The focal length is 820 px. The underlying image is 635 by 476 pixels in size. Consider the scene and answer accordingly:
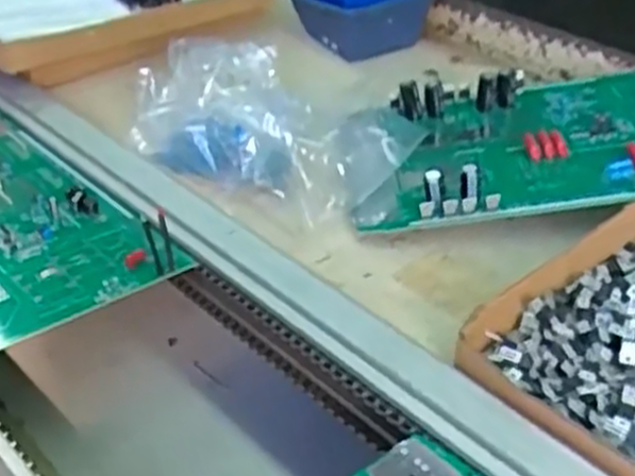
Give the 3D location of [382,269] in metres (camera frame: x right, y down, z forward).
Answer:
(0.048, 0.024, 0.618)

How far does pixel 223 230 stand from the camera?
0.619m

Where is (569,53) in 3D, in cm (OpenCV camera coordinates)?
(24.8, -18.1, 84.5)

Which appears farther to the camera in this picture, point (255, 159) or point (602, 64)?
point (602, 64)

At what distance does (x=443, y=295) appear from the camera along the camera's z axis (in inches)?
23.10

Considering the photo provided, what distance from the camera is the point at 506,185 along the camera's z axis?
660 mm

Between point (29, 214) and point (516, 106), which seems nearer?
point (29, 214)

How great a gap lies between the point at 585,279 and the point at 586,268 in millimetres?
15

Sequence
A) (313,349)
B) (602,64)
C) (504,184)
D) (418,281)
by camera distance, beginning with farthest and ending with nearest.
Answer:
(602,64) > (504,184) > (418,281) > (313,349)

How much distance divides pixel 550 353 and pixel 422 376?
88mm

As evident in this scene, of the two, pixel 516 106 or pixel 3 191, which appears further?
pixel 516 106

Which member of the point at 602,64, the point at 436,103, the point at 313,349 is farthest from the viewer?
the point at 602,64

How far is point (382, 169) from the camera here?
682 millimetres

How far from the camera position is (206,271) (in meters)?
0.590

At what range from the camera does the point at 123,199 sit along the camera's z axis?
2.186 ft

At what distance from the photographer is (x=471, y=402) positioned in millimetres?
477

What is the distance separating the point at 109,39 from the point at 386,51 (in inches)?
12.15

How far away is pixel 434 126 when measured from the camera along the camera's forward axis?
74.0 centimetres

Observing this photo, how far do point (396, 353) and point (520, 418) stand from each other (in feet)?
0.273

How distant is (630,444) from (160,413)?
325 mm

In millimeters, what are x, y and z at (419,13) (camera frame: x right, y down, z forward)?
(109, -242, 919)

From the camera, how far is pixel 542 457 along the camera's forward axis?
0.447m

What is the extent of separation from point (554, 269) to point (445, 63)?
0.404m
